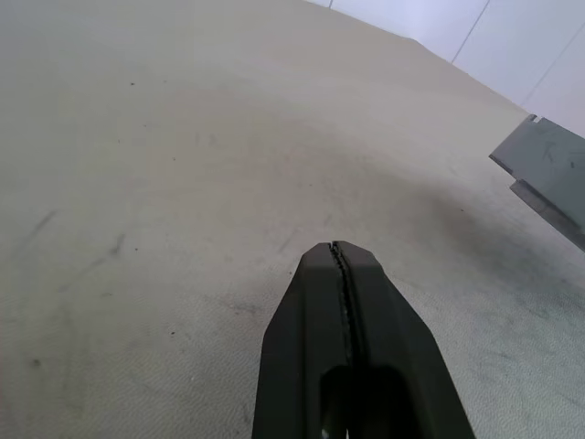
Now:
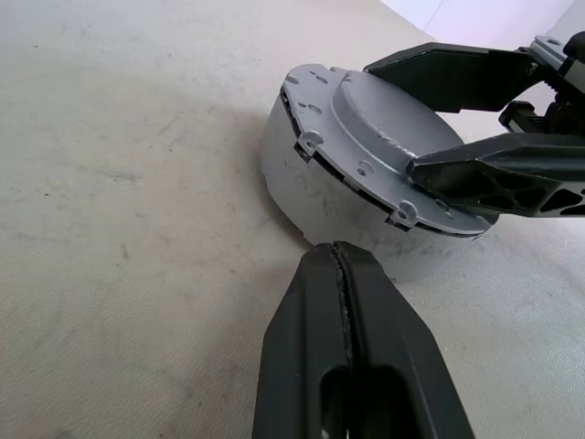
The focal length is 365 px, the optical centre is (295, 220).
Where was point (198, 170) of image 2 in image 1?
hidden
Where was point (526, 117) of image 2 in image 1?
out of view
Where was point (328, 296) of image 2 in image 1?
on the gripper
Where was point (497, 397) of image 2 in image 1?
out of view
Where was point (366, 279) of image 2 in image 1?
on the gripper
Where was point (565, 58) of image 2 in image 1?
out of view
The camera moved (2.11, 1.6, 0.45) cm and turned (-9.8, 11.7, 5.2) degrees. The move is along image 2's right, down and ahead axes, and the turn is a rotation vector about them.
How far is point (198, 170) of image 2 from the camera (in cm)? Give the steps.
In image 1: hidden, so can't triangulate
Depth ≈ 13.3 cm
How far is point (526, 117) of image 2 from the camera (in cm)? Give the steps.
In image 1: out of view, so can't triangulate
Depth ≈ 15.0 cm
